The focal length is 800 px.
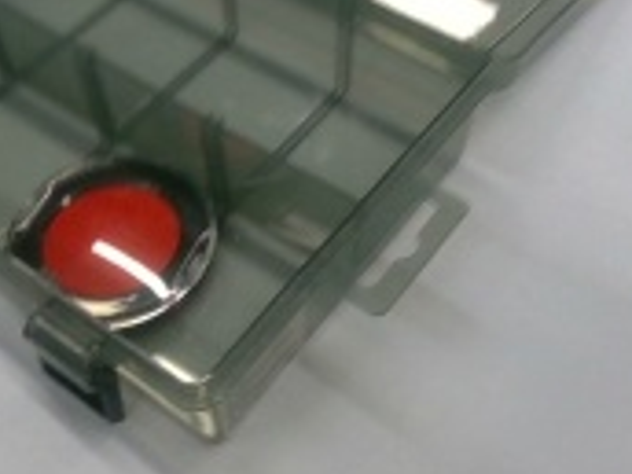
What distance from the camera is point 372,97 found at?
0.271 m

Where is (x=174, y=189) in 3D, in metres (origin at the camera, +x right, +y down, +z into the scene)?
(-0.043, -0.014, 0.244)

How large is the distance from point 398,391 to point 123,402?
0.246 ft

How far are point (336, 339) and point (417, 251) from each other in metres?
0.039

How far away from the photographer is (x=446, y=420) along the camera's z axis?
0.691 feet

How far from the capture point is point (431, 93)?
251 millimetres

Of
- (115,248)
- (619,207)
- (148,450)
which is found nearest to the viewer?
(148,450)

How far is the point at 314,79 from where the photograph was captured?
28.1 cm

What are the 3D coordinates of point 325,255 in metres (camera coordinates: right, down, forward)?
(0.002, 0.005, 0.194)

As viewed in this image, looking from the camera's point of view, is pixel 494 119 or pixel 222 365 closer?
pixel 222 365

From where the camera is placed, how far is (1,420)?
209 mm

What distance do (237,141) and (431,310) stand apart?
0.073m

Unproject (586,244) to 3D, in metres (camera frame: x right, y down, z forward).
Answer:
(0.081, 0.003, 0.245)

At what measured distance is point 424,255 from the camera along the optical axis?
24.2cm

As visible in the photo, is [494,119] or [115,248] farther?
[494,119]

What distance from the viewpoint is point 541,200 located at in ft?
0.836

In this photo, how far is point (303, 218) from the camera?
0.224 metres

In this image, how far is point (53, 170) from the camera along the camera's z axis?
0.259 m

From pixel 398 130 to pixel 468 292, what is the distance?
0.063m

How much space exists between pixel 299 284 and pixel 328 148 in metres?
0.084

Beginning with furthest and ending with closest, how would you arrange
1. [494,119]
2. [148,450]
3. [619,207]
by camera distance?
[494,119] > [619,207] > [148,450]

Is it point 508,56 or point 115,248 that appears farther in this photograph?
point 508,56

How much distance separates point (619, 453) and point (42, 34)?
20.4 cm
